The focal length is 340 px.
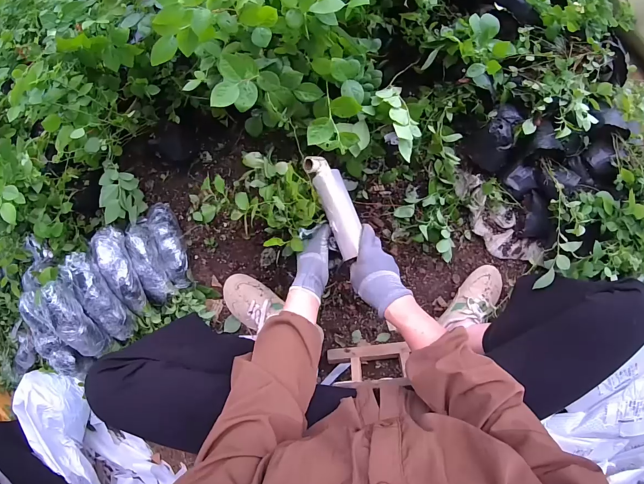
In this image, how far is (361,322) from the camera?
72.7 centimetres

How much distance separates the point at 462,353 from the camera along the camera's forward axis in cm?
38.1

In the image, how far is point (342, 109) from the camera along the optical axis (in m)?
0.458

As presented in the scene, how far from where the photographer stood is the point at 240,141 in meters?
0.748

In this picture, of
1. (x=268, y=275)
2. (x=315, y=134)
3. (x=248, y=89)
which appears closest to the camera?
(x=248, y=89)

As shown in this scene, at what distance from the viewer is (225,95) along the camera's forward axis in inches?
15.54

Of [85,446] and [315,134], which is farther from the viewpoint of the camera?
[85,446]

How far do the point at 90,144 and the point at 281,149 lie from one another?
1.384 ft

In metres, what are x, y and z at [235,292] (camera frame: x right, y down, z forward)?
(-0.185, 0.107, 0.696)

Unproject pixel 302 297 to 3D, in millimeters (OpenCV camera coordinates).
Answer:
(-29, 82, 500)

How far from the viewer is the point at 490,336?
21.45 inches

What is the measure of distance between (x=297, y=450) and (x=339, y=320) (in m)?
0.459

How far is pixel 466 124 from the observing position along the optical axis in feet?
2.190

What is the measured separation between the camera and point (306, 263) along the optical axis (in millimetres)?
549

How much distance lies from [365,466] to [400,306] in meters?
0.263

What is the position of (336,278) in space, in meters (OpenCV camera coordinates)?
(0.030, 0.077, 0.709)

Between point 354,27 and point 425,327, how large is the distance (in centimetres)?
51.9

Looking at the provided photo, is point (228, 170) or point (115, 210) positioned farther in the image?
point (228, 170)

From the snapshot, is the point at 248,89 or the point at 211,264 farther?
the point at 211,264

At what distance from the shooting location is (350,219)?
550 mm

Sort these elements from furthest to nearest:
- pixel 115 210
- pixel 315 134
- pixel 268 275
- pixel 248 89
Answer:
pixel 268 275, pixel 115 210, pixel 315 134, pixel 248 89

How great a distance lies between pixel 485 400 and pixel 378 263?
25.4 centimetres

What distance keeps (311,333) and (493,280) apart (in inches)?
17.24
